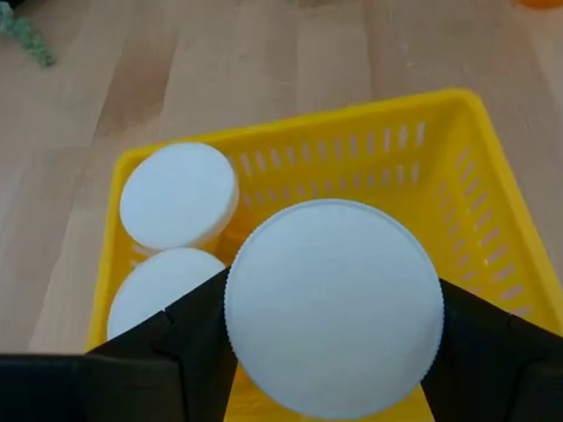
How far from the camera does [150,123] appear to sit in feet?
0.84

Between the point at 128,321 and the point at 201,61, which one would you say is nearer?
the point at 128,321

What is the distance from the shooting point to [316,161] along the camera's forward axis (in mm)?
174

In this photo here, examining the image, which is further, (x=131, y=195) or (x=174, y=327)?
(x=131, y=195)

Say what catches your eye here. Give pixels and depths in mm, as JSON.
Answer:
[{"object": "white cap", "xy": [333, 307], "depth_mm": 78}, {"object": "yellow basket", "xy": [485, 176], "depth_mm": 144}]

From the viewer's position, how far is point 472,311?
2.92 inches

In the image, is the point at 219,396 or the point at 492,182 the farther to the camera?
the point at 492,182

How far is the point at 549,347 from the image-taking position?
0.200 ft

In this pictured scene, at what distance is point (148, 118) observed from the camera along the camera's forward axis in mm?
259

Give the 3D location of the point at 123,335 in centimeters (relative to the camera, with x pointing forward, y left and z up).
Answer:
(6.5, 2.7, -2.2)

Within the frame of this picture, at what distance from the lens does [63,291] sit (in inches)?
8.18

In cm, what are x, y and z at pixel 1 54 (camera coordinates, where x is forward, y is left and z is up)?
(32.7, 24.6, 13.7)

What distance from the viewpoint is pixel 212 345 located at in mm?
74

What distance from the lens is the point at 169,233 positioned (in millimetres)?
134

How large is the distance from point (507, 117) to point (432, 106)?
0.09 metres

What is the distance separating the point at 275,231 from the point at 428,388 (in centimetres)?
5.0

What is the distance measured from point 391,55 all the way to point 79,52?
0.812 feet

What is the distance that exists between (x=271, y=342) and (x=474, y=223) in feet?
0.37
